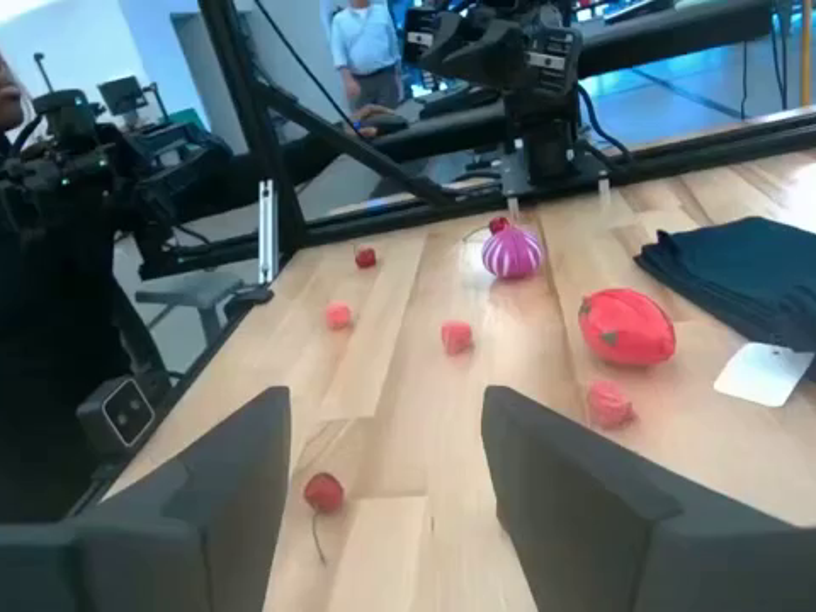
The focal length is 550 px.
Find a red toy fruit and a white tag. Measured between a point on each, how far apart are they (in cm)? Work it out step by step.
Red toy fruit: at (628, 330), depth: about 34.5 cm
White tag: at (760, 376), depth: about 31.9 cm
Gap across the image: about 7.0 cm
Depth gap = 34.5 - 31.9 = 2.6 cm
Straight-line distance = sqrt(gap across the image^2 + depth gap^2) = sqrt(7.0^2 + 2.6^2) = 7.5 cm
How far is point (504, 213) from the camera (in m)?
0.71
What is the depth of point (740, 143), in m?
0.64
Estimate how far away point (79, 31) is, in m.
4.55
